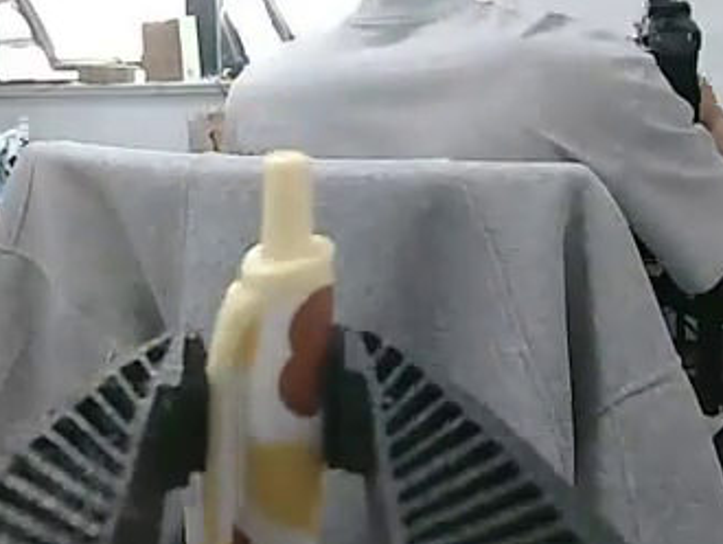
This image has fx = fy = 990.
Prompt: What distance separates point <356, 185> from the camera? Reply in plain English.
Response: Measured from the camera, point <356, 185> is 57.0 cm away.

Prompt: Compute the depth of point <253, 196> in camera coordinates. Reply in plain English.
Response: The depth of point <253, 196> is 59.9 cm.

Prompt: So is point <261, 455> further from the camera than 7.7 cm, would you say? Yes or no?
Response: yes

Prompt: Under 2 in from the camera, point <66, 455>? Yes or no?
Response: no

